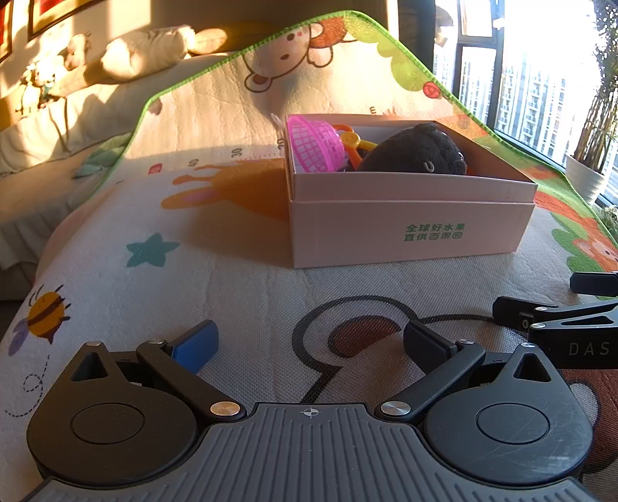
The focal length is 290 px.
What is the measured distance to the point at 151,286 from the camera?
0.18 metres

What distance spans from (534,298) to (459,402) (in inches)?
6.88

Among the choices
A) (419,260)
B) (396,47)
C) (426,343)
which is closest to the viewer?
(426,343)

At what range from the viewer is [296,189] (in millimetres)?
162

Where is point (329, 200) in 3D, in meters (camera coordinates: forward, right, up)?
(0.167, 0.011, 0.032)

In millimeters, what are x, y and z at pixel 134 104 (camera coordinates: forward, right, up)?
(878, -701, 603)

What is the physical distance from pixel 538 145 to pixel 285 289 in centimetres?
270.6

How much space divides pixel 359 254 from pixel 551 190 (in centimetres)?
40.9

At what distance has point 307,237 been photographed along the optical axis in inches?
7.16

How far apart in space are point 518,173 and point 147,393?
266mm

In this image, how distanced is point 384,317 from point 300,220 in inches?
3.02

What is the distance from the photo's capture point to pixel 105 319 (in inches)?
5.84

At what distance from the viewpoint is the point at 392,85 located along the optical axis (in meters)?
0.51

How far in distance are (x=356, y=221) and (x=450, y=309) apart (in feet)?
0.27

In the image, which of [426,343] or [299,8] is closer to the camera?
[426,343]

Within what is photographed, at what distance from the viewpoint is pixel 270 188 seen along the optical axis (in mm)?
297

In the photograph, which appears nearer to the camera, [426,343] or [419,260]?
[426,343]

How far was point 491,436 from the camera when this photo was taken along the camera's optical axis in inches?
1.72

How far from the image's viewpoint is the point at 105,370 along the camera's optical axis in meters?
0.07

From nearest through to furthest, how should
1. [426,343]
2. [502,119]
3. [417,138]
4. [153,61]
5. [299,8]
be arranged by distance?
[426,343], [417,138], [153,61], [299,8], [502,119]

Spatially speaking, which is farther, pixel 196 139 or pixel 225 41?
pixel 225 41

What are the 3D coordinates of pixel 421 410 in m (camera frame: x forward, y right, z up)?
(0.060, 0.028, -0.038)

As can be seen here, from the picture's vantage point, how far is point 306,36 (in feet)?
1.57
